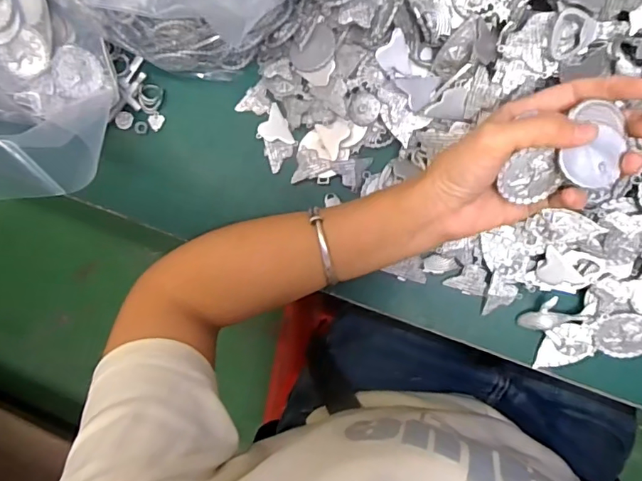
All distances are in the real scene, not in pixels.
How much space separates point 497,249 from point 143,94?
0.307 metres

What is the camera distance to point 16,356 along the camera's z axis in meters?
1.187

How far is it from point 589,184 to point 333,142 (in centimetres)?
17.2

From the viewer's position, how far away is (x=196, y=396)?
296 millimetres

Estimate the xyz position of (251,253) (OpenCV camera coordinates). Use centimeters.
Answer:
(-5.1, 1.0, 34.5)

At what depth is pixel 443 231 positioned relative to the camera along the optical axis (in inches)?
13.08

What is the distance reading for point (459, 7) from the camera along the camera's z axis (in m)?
0.356

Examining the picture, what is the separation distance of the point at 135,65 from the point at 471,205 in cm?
29.1

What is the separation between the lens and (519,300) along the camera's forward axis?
0.390 meters

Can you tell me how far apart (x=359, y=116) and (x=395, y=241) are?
106 mm

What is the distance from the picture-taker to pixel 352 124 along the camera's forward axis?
38.6cm

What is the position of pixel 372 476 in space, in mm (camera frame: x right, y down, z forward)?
(26, 126, 265)

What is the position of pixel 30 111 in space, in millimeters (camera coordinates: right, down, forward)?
(-206, -91, 326)

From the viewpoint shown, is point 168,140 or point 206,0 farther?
point 168,140

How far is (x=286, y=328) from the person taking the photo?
98.8 cm

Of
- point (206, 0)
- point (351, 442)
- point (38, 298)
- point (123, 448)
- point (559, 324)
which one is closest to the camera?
point (123, 448)

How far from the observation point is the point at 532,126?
0.287 metres

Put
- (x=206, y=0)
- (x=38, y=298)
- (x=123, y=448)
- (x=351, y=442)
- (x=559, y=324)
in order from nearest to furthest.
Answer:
(x=123, y=448), (x=351, y=442), (x=206, y=0), (x=559, y=324), (x=38, y=298)

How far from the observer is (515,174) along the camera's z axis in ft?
1.019

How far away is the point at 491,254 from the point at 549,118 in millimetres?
124

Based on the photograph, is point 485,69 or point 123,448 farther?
point 485,69

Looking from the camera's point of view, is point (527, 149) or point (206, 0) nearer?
point (527, 149)

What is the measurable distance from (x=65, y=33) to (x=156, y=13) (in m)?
0.091
